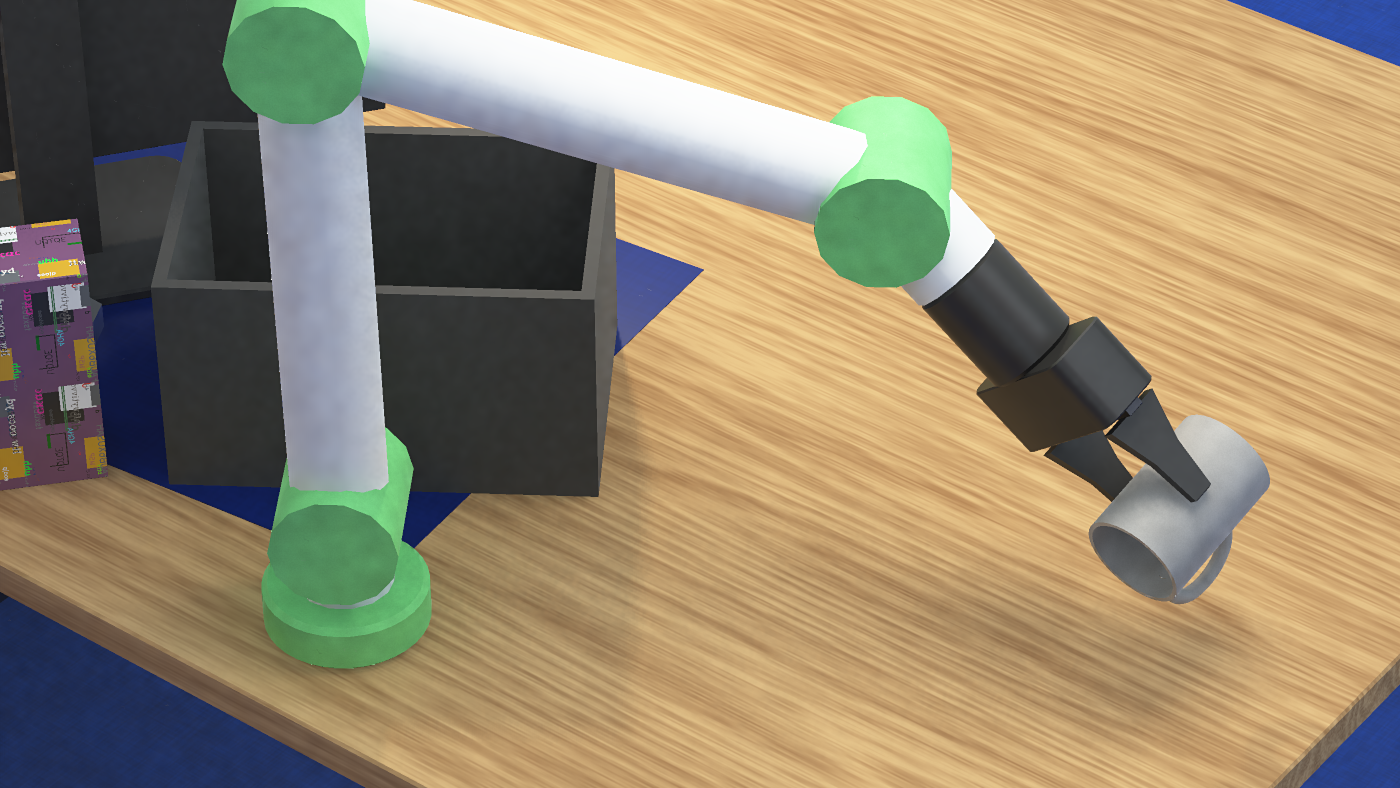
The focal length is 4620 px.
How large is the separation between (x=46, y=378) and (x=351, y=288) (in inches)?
13.73

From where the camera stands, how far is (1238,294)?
339.8 centimetres

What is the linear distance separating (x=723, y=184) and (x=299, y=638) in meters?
0.433

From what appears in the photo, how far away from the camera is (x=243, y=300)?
3.123m

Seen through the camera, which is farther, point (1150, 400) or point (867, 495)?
point (867, 495)

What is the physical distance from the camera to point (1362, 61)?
11.955ft

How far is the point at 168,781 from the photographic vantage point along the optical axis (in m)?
4.195

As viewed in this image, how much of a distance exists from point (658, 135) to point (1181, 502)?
417 mm

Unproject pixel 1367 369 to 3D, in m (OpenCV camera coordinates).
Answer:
(0.480, -0.018, 3.325)

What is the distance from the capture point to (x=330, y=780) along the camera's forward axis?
4195mm

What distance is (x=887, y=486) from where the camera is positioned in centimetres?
322.0

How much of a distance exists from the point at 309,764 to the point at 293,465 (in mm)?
1244

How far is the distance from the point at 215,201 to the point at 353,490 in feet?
1.261

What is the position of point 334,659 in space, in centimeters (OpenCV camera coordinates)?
(-24.2, 17.6, 305.7)

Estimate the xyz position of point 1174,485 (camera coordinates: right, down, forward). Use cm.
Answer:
(30.4, 5.9, 296.4)

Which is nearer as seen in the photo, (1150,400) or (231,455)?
(1150,400)

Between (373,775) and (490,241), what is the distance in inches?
18.89

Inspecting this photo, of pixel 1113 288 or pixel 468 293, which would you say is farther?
pixel 1113 288

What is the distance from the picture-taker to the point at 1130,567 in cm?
302.1

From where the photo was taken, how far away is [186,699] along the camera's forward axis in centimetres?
428.4

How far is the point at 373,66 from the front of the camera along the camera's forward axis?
110.56 inches
